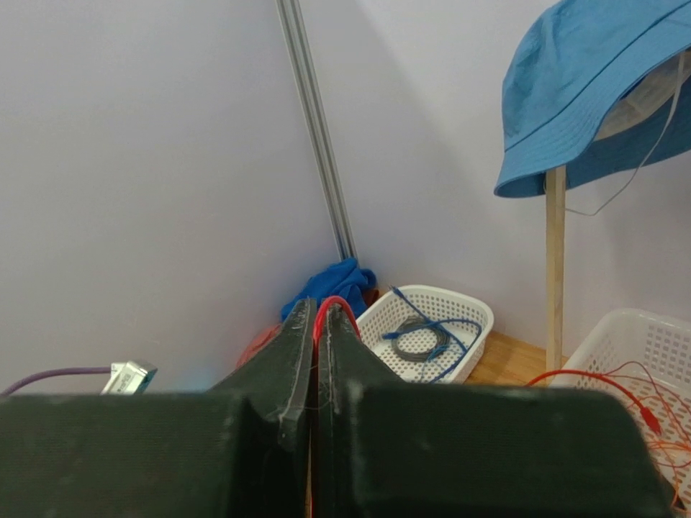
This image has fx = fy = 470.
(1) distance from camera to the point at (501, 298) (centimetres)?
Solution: 90.9 cm.
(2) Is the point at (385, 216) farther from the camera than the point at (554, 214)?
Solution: Yes.
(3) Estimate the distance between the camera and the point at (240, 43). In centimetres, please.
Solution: 85.8 cm.
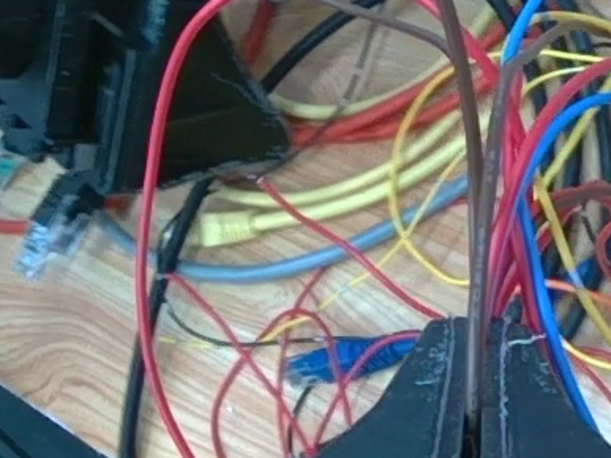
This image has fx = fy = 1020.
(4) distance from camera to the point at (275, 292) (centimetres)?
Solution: 38.6 cm.
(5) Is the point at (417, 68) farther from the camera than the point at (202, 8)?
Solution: Yes.
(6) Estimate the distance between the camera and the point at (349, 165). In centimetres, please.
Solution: 38.8 cm.
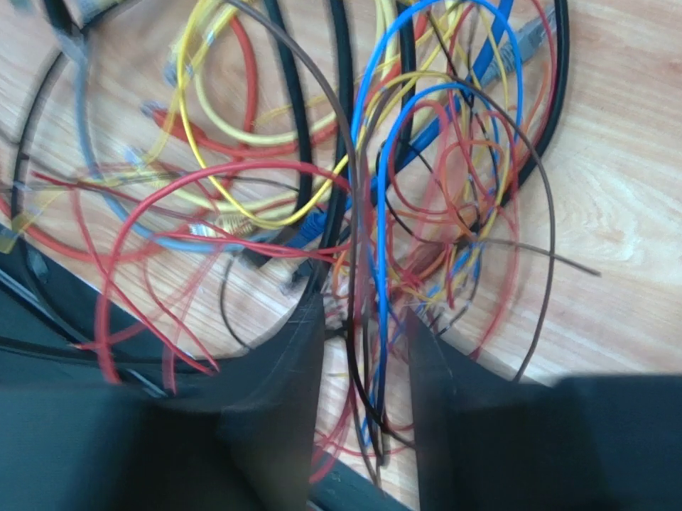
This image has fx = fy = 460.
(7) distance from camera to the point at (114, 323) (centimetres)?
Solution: 30.8 cm.
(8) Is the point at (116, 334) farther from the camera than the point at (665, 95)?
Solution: Yes.
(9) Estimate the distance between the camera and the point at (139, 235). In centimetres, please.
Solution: 30.7 cm.
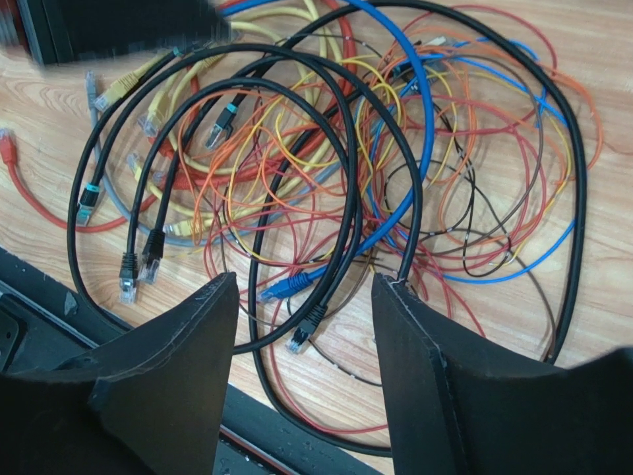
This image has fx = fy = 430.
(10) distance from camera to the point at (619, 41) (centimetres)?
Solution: 27.7 cm.
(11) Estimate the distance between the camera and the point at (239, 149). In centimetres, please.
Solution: 35.2 cm.
